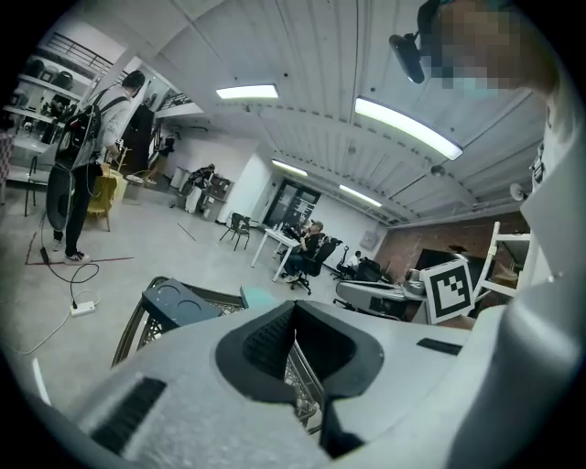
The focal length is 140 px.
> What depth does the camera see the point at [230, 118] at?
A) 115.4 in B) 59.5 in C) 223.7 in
A
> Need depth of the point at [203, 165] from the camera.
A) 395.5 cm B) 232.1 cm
A
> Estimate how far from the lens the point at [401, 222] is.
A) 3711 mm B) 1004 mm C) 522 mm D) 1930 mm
A
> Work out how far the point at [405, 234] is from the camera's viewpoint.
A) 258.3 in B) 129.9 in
B
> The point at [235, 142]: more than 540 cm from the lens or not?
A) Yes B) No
B
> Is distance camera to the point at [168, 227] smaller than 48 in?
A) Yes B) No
B
